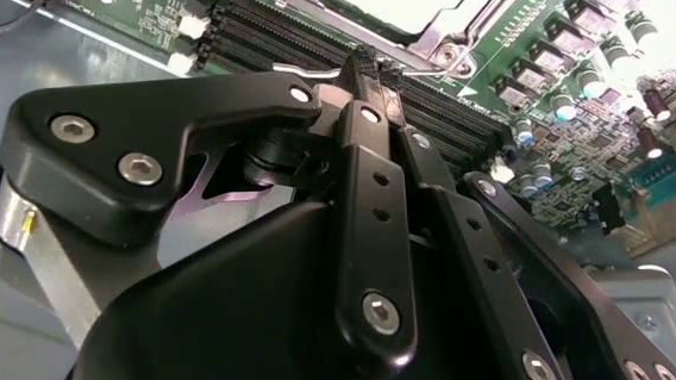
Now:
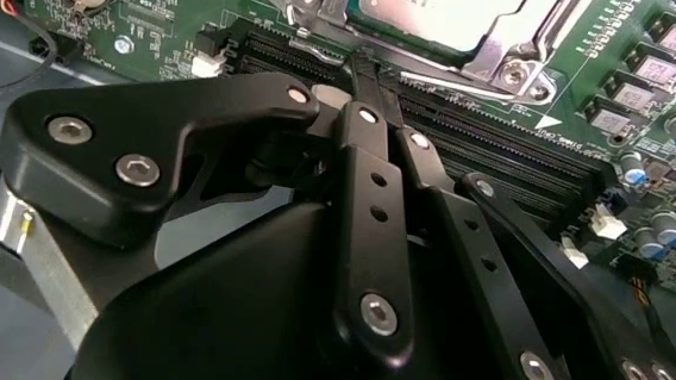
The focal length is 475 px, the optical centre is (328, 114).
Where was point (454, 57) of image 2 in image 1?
[401, 35]
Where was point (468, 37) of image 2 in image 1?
[416, 23]
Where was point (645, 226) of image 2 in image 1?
[527, 174]
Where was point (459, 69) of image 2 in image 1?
[406, 47]
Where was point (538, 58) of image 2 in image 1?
[466, 44]
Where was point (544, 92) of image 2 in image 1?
[467, 69]
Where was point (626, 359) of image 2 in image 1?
on the gripper
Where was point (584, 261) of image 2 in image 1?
hidden
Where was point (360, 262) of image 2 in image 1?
on the gripper
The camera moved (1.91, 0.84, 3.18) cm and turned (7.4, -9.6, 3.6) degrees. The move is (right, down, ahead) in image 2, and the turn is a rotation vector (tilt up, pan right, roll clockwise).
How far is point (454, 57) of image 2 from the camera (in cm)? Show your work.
Same point in image 1: (401, 35)
Lens distortion: small
Without the rotation = (401, 35) rotated by (-7.4, 9.6, -3.6) degrees = (480, 88)
Parallax in y = 88 - 57 = 31 px
Pixels from centre = 88 - 114 = -26 px
Depth = (focal length * move down - pixels from centre * move ahead) / parallax = (475 * 0.84 - (-26) * 3.18) / 31 = (399 - (-82.68)) / 31 = 481.68 / 31 = 15.5 cm
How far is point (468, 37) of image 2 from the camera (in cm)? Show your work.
Same point in image 1: (416, 23)
Lens distortion: small
Without the rotation = (416, 23) rotated by (-7.4, 9.6, -3.6) degrees = (495, 75)
Parallax in y = 75 - 37 = 38 px
Pixels from centre = 75 - 114 = -39 px
Depth = (focal length * move down - pixels from centre * move ahead) / parallax = (475 * 0.84 - (-39) * 3.18) / 38 = (399 - (-124.02)) / 38 = 523.02 / 38 = 13.8 cm
